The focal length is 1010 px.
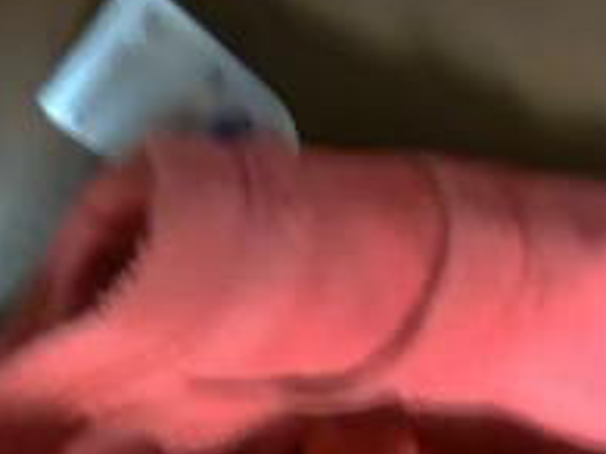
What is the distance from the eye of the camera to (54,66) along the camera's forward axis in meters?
0.18

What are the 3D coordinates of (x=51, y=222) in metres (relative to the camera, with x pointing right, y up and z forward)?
(-0.046, 0.001, 0.182)

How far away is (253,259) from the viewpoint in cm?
15.0

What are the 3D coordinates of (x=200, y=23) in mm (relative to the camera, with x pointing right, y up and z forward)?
(-19, 35, 182)

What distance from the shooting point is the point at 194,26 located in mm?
181

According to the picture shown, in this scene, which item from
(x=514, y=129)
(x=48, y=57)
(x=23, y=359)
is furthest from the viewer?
(x=514, y=129)

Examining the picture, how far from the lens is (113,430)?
0.524ft

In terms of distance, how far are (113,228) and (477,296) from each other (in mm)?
59

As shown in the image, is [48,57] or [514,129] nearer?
[48,57]

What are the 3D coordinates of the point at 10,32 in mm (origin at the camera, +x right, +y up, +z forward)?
(-51, 34, 174)

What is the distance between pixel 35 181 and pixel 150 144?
40 millimetres

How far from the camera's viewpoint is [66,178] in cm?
18.2

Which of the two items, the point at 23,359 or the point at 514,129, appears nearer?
the point at 23,359

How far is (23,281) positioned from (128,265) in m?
0.04

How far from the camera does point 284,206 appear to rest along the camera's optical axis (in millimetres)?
153

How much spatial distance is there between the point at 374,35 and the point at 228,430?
74mm

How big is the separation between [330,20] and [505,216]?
4.6 centimetres

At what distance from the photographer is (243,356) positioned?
0.16 meters

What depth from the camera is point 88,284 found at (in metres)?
0.15

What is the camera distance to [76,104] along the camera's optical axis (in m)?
0.18

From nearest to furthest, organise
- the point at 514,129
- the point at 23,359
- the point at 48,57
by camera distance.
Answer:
the point at 23,359 < the point at 48,57 < the point at 514,129

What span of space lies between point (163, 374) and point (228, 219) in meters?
0.03
